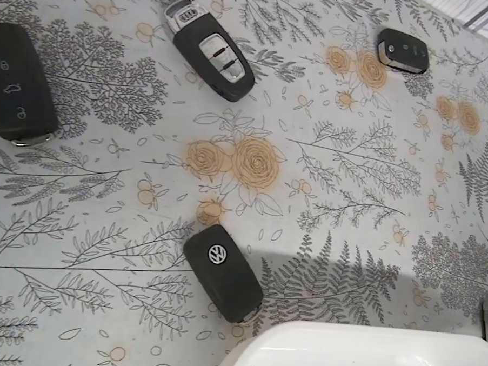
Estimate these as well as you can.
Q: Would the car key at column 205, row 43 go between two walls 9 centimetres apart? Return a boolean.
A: True
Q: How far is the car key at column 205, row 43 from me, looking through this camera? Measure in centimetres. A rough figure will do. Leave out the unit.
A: 28
